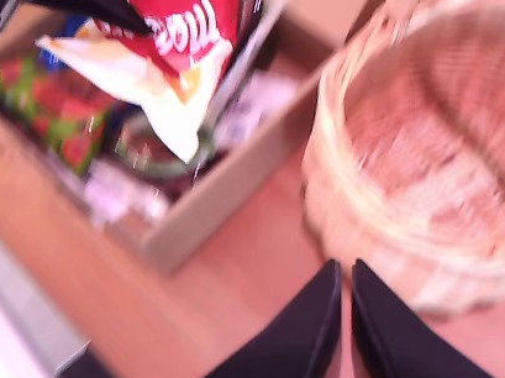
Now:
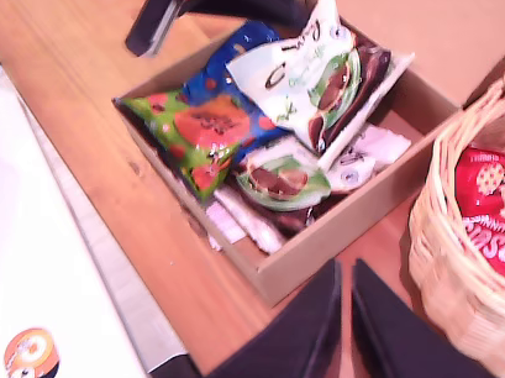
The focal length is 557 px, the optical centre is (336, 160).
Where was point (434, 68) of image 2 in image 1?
[313, 0]
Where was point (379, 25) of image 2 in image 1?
out of view
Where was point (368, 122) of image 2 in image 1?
[253, 68]
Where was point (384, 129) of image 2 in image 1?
[271, 71]
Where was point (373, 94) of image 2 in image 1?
[251, 38]
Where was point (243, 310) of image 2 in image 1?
[137, 288]
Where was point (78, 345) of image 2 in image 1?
out of view
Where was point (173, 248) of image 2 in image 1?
[55, 232]
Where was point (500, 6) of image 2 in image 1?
out of view
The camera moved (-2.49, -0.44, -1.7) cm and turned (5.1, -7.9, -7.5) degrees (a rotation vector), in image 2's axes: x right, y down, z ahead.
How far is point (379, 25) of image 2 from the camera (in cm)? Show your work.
In image 1: out of view, so can't triangulate
Estimated depth ≈ 48.7 cm
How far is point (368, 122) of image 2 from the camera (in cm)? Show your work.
In image 1: (253, 68)
Lens distortion: small
With the camera's turn undone = (253, 68) rotated by (-5.1, 7.9, 7.5) degrees = (340, 114)
Shift in x = 340 − 368 = -28 px
Pixels from centre = 340 − 336 = 4 px
Depth = (focal length × move right − pixels from centre × move ahead) ÷ shift = (557 × (-2.49) − 4 × (-1.7)) ÷ (-28) = (-1386.93 − (-6.8)) ÷ (-28) = -1380.13 ÷ (-28) = 49.3 cm
